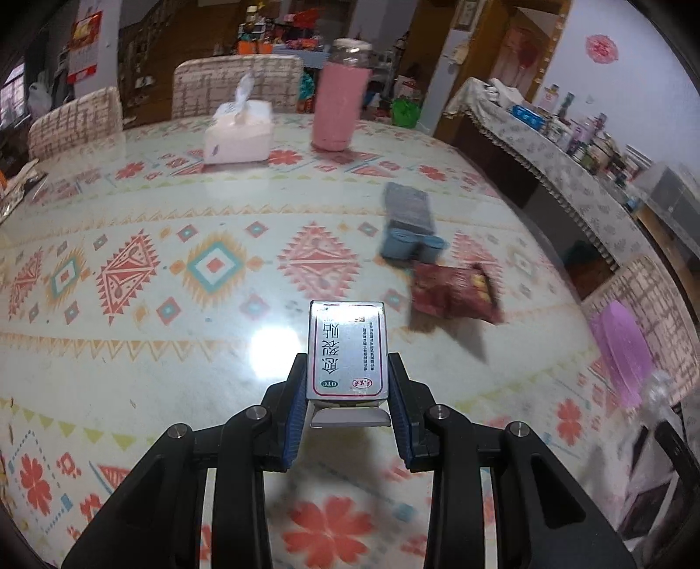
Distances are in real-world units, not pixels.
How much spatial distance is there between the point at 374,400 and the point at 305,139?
0.435 meters

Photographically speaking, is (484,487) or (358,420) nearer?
(358,420)

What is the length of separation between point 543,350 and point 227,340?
0.998 ft

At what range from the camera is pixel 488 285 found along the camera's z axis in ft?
0.682

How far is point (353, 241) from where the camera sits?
0.265 metres

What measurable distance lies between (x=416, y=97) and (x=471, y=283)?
11.490 ft

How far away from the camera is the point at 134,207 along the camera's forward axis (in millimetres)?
234

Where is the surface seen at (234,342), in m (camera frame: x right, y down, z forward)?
(-0.081, 0.036, 0.176)

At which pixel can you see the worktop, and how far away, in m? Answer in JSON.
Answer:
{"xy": [131, 359], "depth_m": 0.145}

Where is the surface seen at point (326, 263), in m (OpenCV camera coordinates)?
(-0.020, -0.025, 0.239)

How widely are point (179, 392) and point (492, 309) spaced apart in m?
0.240

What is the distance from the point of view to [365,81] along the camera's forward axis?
1.004 ft

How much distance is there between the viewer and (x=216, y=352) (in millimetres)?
169

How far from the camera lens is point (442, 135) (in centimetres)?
225.8

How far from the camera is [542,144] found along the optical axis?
84.9cm

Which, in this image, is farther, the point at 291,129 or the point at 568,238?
the point at 568,238

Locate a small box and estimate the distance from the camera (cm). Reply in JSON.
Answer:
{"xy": [348, 353], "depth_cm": 11.1}

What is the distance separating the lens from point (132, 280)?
0.597 ft

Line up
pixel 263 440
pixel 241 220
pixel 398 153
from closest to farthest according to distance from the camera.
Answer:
pixel 263 440, pixel 241 220, pixel 398 153
